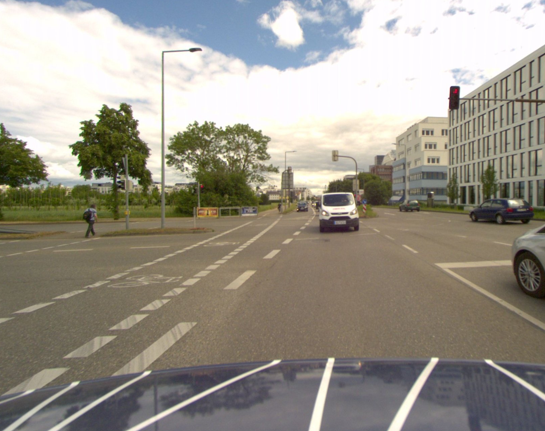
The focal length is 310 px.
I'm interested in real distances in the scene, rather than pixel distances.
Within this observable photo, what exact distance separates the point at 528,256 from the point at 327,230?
1262 cm

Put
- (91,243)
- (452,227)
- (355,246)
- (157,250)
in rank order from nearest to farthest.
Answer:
(355,246), (157,250), (452,227), (91,243)

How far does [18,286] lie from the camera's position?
27.7ft

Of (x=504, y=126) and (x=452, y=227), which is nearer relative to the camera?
(x=452, y=227)

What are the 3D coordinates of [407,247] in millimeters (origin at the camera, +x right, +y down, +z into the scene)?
(4489, 1085, 9462)

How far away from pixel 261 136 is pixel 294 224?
26.0 metres

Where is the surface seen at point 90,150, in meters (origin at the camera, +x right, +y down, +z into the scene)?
(-14.79, -5.56, 29.19)

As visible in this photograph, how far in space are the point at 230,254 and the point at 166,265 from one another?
75.5 inches

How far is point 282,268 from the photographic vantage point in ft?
25.8

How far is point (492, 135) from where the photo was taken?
37.7 m

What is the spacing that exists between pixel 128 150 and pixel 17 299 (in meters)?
26.3

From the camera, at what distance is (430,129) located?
68.7 m

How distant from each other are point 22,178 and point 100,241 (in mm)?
21151

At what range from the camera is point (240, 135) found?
1719 inches

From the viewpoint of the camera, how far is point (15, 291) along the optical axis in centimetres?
794

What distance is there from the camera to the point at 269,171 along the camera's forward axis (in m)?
48.2

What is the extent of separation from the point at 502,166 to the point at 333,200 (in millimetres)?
33935

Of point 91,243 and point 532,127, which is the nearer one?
point 91,243

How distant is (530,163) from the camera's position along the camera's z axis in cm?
3082

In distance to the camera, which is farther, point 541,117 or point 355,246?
point 541,117

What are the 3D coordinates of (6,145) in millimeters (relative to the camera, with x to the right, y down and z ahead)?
(-23440, -6427, 32965)

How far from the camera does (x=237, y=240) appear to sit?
570 inches

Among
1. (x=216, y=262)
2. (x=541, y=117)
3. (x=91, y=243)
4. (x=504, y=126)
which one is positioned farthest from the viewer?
(x=504, y=126)
